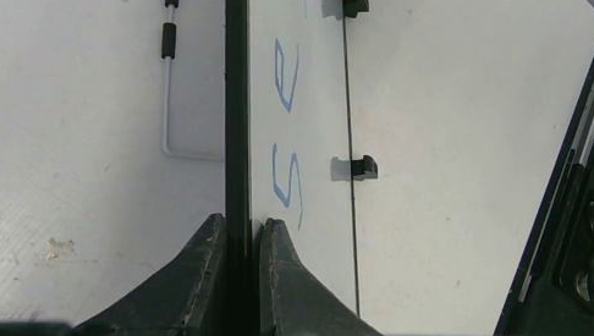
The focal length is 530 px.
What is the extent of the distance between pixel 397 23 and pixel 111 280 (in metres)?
0.346

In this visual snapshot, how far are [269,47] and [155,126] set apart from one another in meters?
0.236

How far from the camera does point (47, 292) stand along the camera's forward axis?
324mm

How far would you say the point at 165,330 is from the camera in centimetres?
7.3

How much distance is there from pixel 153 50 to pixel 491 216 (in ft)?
1.139

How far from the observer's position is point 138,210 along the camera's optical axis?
0.361 metres

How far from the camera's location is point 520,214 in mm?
536

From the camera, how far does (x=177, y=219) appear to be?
0.372 metres

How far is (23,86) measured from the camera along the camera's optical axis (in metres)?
0.341

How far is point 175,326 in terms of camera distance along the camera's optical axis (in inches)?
2.95

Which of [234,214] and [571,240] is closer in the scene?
[234,214]

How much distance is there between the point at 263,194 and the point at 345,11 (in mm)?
365

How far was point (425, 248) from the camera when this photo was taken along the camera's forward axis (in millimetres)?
471

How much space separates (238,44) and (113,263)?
0.254 metres

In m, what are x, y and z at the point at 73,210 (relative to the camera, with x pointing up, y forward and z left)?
(-0.028, 0.341, 0.148)

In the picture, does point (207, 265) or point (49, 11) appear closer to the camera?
point (207, 265)

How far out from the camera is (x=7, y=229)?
1.050 ft

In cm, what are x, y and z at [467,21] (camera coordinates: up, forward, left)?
(15.1, 55.5, -17.5)

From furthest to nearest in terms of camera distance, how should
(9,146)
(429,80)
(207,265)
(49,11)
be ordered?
(429,80)
(49,11)
(9,146)
(207,265)

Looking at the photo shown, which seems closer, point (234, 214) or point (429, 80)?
point (234, 214)

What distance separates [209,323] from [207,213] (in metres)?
0.306

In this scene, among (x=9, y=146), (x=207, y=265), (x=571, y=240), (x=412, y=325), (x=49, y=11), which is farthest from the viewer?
(x=571, y=240)

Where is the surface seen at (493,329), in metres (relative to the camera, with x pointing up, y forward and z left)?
(-0.147, 0.491, -0.178)
